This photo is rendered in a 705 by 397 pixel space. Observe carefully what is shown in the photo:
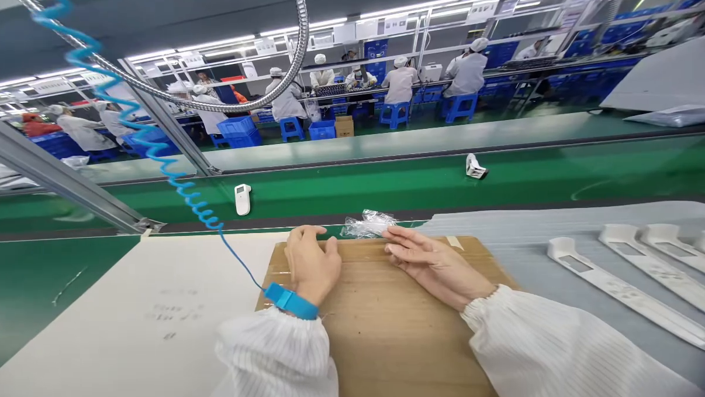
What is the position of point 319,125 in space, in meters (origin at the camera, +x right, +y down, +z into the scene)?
(-0.545, -1.590, 2.875)

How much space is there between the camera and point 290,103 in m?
2.830

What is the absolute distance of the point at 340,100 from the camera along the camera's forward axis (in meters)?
4.302

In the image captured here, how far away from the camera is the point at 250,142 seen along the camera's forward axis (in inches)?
120.10

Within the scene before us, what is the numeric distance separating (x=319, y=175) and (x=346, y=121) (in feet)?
9.046

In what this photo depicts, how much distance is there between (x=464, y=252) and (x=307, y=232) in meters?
0.260

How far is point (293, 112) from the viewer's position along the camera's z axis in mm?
2990

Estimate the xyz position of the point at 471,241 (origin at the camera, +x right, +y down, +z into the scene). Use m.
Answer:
(0.199, 0.097, 0.362)

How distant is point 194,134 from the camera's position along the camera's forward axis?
4.490 metres

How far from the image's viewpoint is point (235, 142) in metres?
2.911

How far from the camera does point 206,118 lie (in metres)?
3.048

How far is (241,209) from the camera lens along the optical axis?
44.0 centimetres

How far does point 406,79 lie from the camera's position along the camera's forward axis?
284.7 centimetres

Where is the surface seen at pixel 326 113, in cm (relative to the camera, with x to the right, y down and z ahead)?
(-59.1, -256.1, 399.4)
